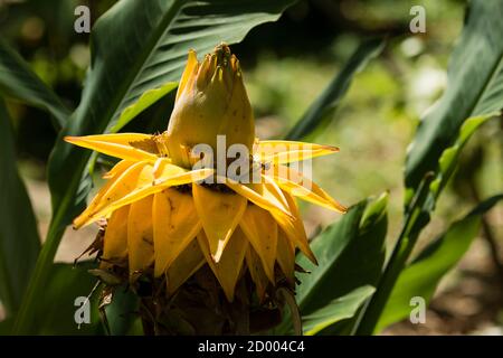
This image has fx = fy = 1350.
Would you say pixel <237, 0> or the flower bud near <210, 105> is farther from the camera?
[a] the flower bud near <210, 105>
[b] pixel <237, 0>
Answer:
b
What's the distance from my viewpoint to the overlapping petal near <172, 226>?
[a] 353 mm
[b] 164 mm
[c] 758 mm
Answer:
c
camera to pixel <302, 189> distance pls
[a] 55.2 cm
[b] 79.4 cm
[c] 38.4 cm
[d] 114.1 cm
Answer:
b
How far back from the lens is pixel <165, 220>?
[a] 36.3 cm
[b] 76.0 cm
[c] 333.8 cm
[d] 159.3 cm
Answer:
b
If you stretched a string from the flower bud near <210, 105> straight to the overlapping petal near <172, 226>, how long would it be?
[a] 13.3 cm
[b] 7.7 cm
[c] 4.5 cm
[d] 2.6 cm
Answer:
b
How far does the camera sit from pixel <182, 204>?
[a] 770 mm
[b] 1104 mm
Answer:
a
